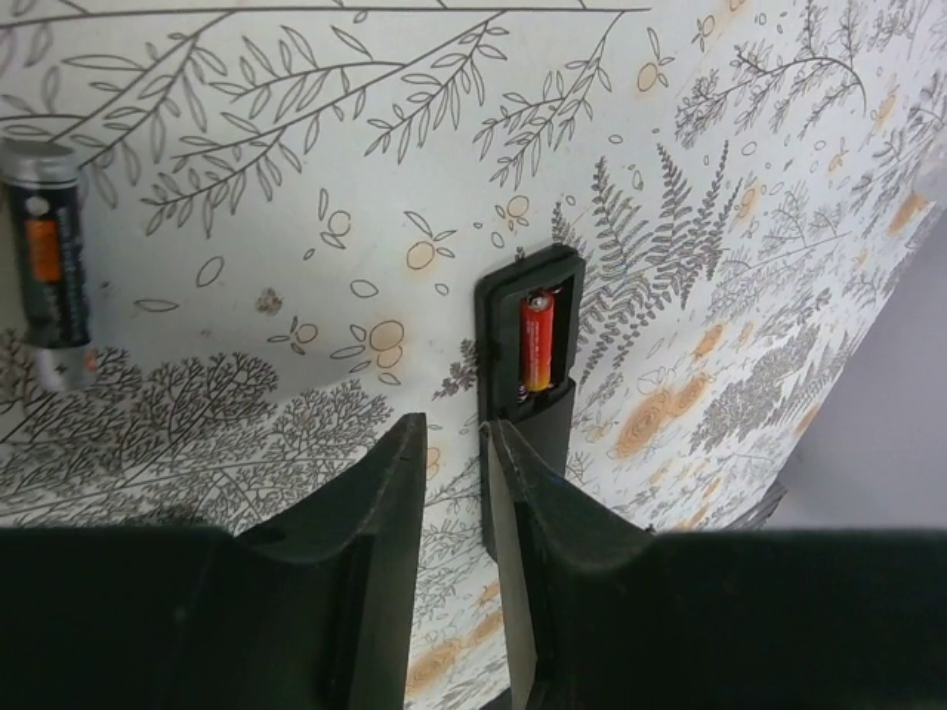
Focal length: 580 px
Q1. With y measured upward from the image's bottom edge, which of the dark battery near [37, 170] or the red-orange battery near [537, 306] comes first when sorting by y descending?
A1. The dark battery

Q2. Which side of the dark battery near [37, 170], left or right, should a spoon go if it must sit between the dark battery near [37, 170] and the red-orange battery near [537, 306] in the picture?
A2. Right

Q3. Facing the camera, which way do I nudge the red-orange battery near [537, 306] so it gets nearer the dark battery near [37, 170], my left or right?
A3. Right

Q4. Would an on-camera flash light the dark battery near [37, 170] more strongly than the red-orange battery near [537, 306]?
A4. Yes

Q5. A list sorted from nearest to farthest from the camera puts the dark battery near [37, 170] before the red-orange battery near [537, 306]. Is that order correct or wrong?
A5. Correct

